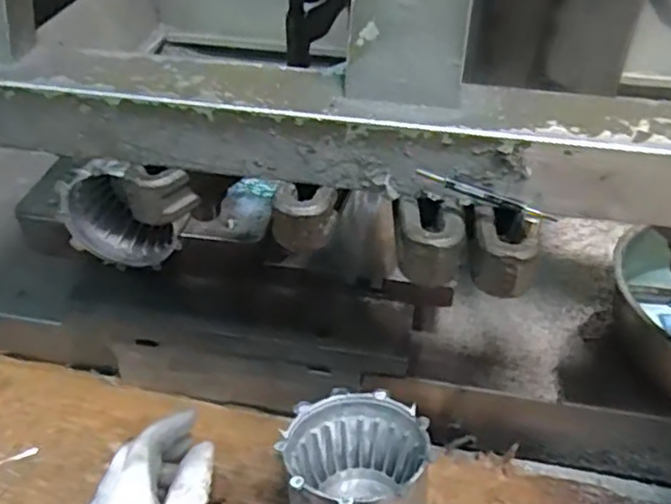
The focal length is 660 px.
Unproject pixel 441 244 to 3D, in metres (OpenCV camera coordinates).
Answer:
(0.050, -0.004, 0.310)

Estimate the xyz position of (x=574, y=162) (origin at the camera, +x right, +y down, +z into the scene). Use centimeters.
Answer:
(11.0, -4.1, 30.3)

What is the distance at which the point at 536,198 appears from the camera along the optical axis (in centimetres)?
31.9

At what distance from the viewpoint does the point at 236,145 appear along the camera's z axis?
13.18 inches

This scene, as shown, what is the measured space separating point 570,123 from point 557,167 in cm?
2.3

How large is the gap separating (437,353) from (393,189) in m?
0.27

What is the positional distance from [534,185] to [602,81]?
0.56 meters

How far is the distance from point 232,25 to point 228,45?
132 millimetres

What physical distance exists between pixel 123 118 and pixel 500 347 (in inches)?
14.80

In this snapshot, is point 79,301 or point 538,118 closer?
point 538,118

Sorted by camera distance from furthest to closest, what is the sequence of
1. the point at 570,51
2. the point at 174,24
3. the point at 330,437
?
the point at 174,24
the point at 570,51
the point at 330,437

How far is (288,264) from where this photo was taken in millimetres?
537

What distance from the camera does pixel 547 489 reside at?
0.52 metres

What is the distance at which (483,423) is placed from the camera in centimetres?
56.4

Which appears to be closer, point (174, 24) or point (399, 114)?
point (399, 114)

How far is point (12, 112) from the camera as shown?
0.34 m

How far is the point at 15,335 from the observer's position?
2.076 ft

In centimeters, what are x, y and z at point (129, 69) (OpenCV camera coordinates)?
(-11.0, -9.8, 35.3)

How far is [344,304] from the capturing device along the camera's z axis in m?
0.55

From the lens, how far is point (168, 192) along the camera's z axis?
34.6 centimetres

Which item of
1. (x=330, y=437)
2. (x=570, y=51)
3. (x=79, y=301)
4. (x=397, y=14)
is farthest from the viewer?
(x=570, y=51)

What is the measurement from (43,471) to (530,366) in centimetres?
40.7

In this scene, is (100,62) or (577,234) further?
(577,234)
